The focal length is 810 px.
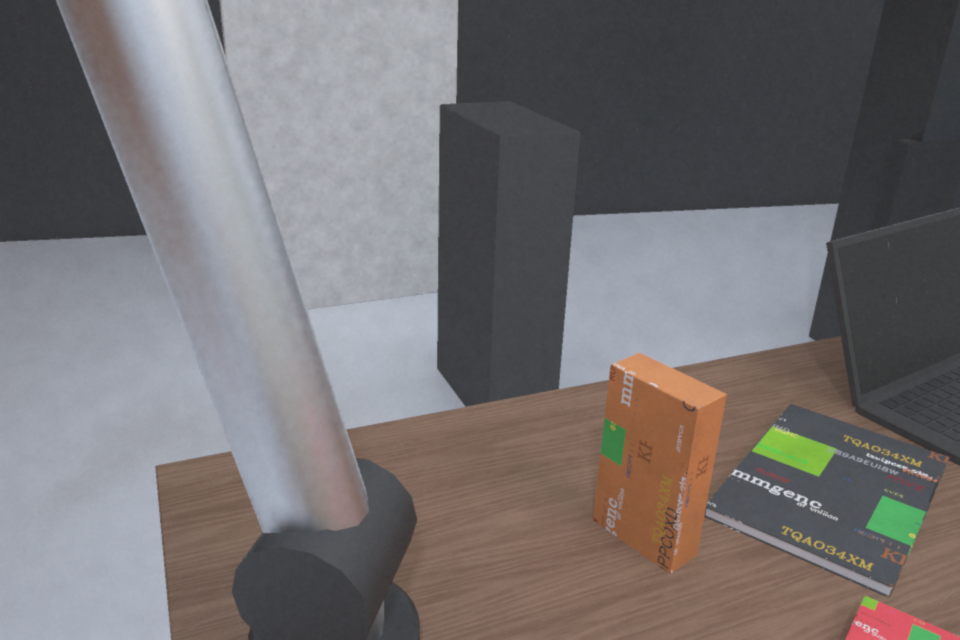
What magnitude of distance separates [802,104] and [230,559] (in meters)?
4.410

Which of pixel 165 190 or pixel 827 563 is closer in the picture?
pixel 165 190

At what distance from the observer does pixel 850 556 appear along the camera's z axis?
0.700 meters

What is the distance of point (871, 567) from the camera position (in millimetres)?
688

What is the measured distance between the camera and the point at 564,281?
2268 mm

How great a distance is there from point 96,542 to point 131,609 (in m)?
0.265

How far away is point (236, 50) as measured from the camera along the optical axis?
268.2 centimetres

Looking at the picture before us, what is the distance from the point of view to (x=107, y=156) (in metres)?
3.680

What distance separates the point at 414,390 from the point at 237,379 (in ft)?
7.106

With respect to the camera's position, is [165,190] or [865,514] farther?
[865,514]

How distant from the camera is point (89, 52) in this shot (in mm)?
405

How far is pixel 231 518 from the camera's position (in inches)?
29.05

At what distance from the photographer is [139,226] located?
3844mm

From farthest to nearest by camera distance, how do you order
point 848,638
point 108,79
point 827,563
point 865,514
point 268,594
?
point 865,514
point 827,563
point 848,638
point 268,594
point 108,79

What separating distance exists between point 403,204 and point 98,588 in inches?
70.20

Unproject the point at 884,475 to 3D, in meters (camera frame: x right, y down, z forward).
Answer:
(0.404, 0.155, 0.810)

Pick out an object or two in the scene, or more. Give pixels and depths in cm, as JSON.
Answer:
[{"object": "book", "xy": [832, 496], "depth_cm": 77.6}]

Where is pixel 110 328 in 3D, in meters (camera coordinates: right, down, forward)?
(-1.350, 0.031, 2.960)
